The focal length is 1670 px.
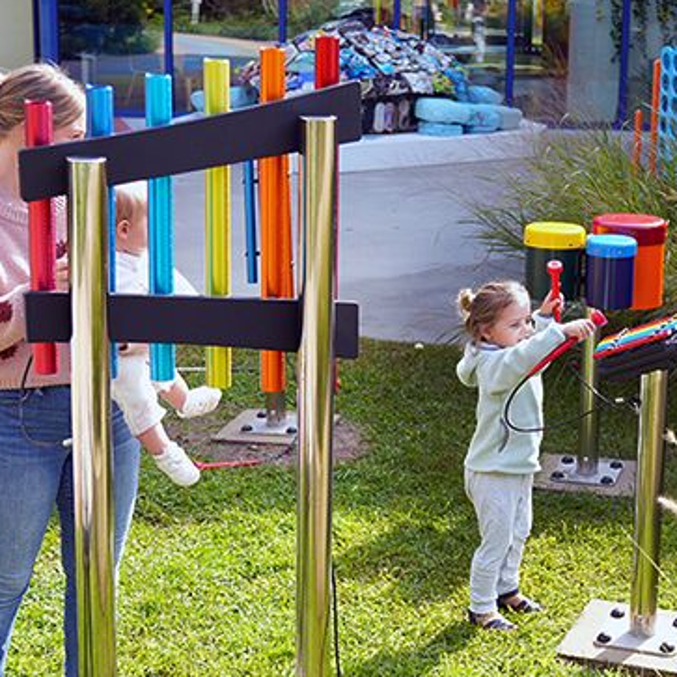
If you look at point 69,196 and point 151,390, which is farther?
point 151,390

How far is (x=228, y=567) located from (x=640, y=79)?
14041 millimetres

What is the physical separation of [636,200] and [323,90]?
457 cm

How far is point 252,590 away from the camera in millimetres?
6059

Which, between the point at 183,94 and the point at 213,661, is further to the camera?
the point at 183,94

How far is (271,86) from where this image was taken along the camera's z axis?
4.50 m

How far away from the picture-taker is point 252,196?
18.9ft

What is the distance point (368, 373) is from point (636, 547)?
3.65 metres

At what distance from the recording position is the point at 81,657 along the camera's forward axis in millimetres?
4162

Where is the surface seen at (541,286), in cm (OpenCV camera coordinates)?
(91, -23, 744)

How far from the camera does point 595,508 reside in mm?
6953

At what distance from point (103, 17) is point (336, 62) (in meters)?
15.6

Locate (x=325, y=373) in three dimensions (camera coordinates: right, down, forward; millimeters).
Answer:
(-32, 88, 4170)

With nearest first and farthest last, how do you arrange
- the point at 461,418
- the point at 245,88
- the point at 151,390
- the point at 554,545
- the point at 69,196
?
1. the point at 69,196
2. the point at 151,390
3. the point at 554,545
4. the point at 461,418
5. the point at 245,88

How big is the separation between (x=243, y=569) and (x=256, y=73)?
10919 millimetres

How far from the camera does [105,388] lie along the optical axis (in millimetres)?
4023

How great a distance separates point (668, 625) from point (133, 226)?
7.66 ft

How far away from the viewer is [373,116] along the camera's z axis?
56.8 feet

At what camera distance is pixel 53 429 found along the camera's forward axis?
455cm

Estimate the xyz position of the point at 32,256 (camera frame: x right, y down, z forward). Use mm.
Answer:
(-733, -196, 4071)

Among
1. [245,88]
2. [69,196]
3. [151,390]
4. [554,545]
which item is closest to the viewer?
[69,196]

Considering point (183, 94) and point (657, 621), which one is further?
point (183, 94)

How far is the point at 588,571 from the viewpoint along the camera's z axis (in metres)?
6.25
